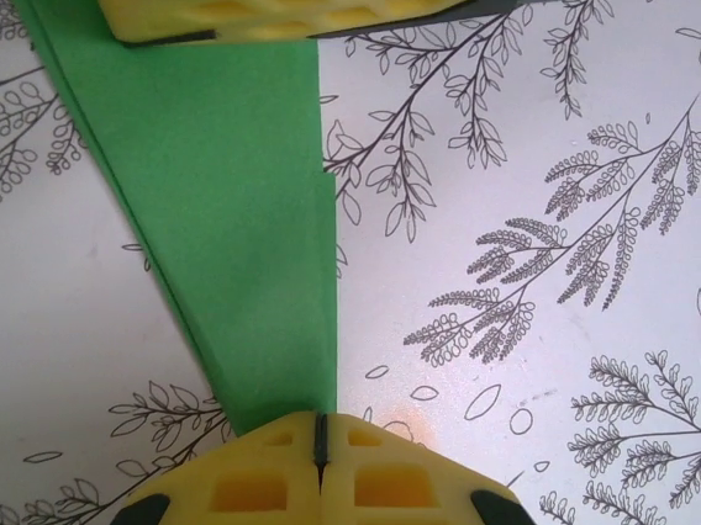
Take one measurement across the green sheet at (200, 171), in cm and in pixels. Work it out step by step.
Real size ≈ 4.4 cm
Edge pixels: (124, 211), (317, 111)
Apparent size = √((317 − 124)² + (211 − 111)²) = 217 px
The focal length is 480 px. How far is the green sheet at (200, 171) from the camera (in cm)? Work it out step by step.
Depth = focal length × real size ÷ apparent size = 480 × 4.4 ÷ 217 = 9.7 cm
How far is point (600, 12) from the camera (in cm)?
12.6
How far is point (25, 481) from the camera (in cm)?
8.2
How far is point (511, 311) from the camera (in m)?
0.111
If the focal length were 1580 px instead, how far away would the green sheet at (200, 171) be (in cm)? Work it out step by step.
Depth = focal length × real size ÷ apparent size = 1580 × 4.4 ÷ 217 = 32.0 cm
